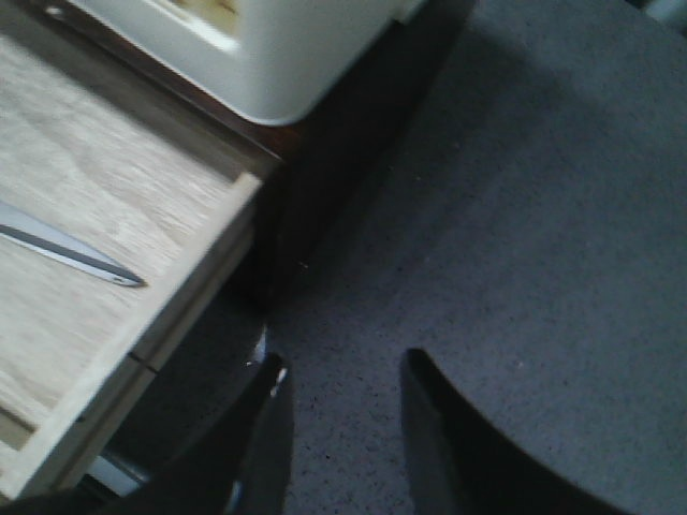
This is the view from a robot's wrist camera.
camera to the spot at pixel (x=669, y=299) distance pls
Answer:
approx. 44.0 centimetres
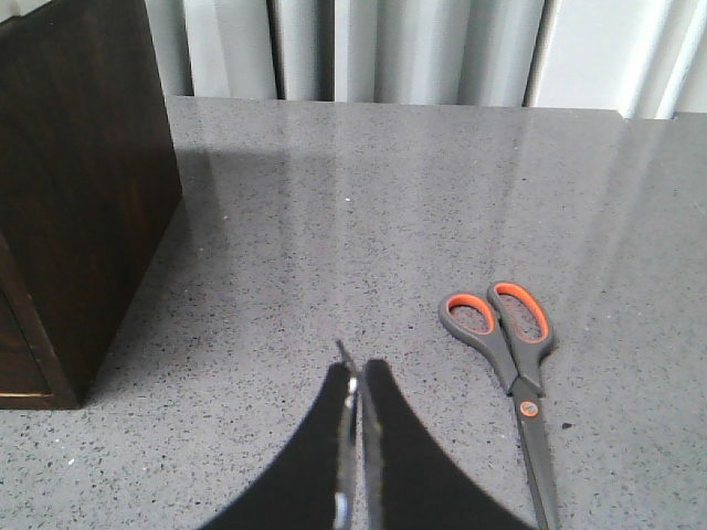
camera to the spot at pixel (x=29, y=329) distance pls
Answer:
approx. 28.9 centimetres
